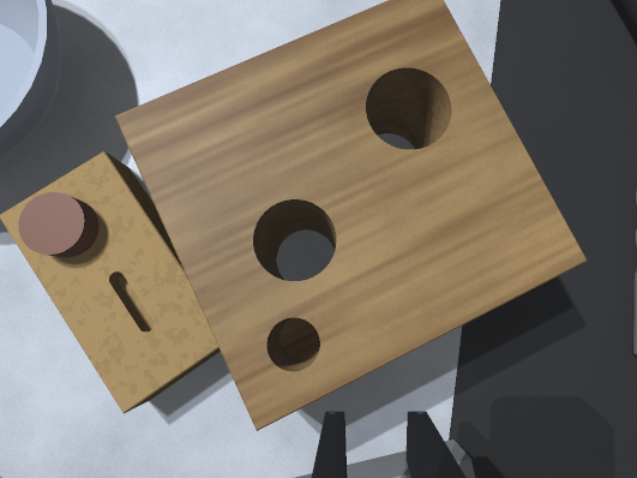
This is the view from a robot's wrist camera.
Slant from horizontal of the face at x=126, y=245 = 0 deg
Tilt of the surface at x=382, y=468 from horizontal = 90 deg
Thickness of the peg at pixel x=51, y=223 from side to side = 0.9 inches
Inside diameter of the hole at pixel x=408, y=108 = 1.2 inches
